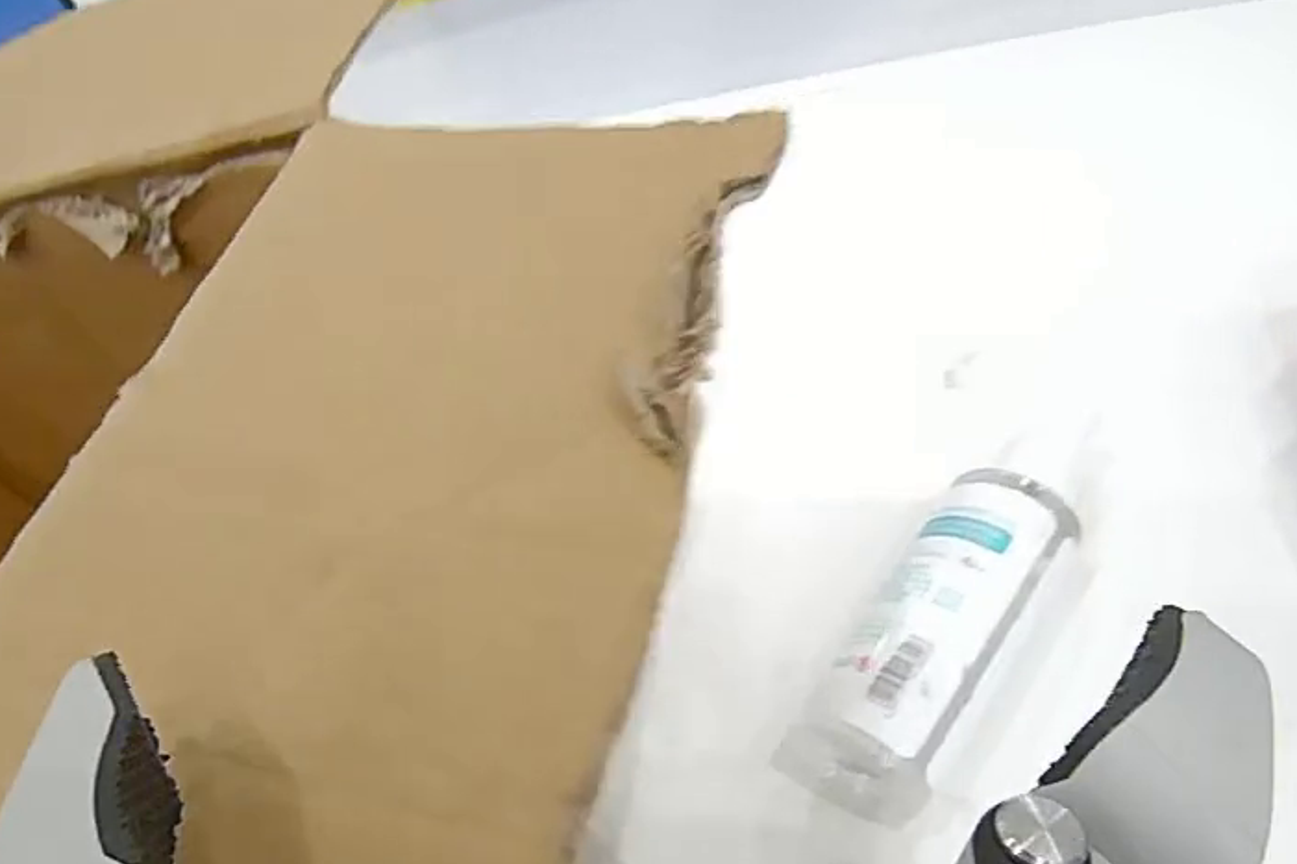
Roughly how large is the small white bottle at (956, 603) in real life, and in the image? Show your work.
Real span ≈ 10.9 cm
Endpoints: (835, 802), (1034, 477)
Apparent span = √((1034 - 835)² + (802 - 477)²) = 381 px
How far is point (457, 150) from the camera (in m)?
0.197
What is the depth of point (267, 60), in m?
0.250
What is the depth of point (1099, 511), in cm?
27.2
